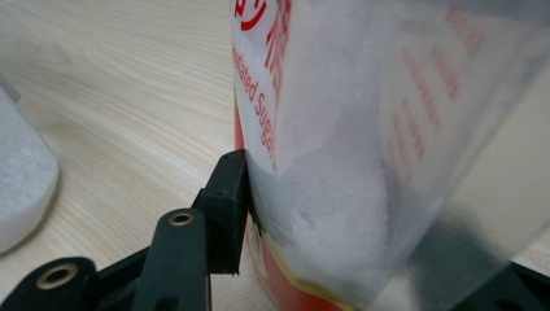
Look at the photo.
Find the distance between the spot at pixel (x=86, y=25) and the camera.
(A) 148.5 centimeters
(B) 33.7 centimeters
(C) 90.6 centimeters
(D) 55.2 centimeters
(B) 33.7 centimeters
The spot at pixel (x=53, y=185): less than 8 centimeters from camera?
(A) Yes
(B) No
(B) No
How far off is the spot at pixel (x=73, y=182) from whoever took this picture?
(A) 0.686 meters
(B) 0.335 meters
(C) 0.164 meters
(C) 0.164 meters
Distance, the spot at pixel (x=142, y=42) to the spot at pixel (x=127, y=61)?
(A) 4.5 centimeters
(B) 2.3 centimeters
(A) 4.5 centimeters
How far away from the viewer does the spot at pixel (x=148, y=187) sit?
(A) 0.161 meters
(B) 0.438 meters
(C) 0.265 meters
(A) 0.161 meters
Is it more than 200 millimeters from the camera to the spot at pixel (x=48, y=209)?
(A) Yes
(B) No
(B) No
